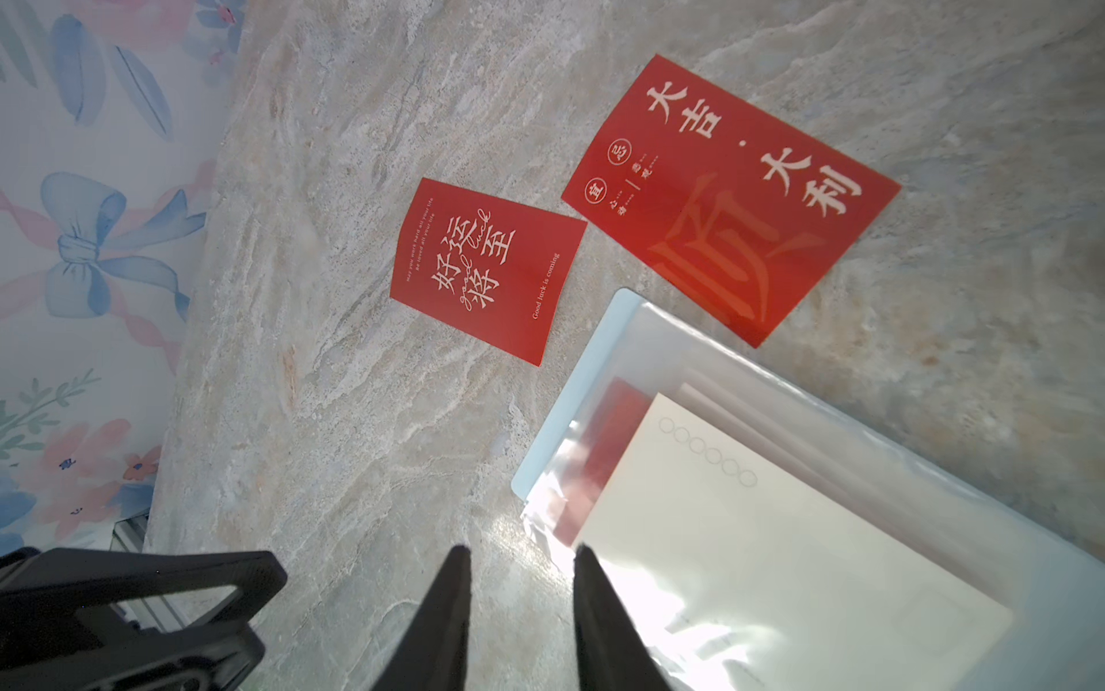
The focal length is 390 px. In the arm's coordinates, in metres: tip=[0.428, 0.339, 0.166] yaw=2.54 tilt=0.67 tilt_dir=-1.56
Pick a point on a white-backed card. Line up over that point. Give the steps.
White-backed card: pixel (773, 596)
Spot straight below the gripper: (626, 465)
Gap right in the image ≈ 0.066 m
Gap up in the image ≈ -0.050 m
Image right, in the arm's axes = (cos(yaw), sin(yaw)) = (cos(2.54), sin(2.54)) = (-0.824, 0.566)
Image up, in the arm's axes = (-sin(yaw), cos(yaw)) = (-0.566, -0.824)
Move = gap right * image right + gap up * image up = 0.066 * (-0.824, 0.566) + (-0.050) * (-0.566, -0.824) = (-0.026, 0.079) m
Goal = tip + move = (0.428, 0.339) + (-0.026, 0.079) = (0.402, 0.418) m
Distance to move = sqrt((-0.026)^2 + 0.079^2) = 0.083 m
Lined up before the move (within 0.02 m)? 0.083 >= 0.02, so no
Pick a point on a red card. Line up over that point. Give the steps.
Red card: pixel (719, 193)
Spot straight below the gripper: (626, 465)
Gap right in the image ≈ 0.049 m
Gap up in the image ≈ 0.138 m
Image right, in the arm's axes = (cos(yaw), sin(yaw)) = (cos(2.54), sin(2.54)) = (-0.824, 0.566)
Image up, in the arm's axes = (-sin(yaw), cos(yaw)) = (-0.566, -0.824)
Move = gap right * image right + gap up * image up = 0.049 * (-0.824, 0.566) + 0.138 * (-0.566, -0.824) = (-0.118, -0.086) m
Goal = tip + move = (0.428, 0.339) + (-0.118, -0.086) = (0.310, 0.253) m
Distance to move = sqrt((-0.118)^2 + (-0.086)^2) = 0.146 m
Lined up before the move (within 0.02 m)? 0.146 >= 0.02, so no
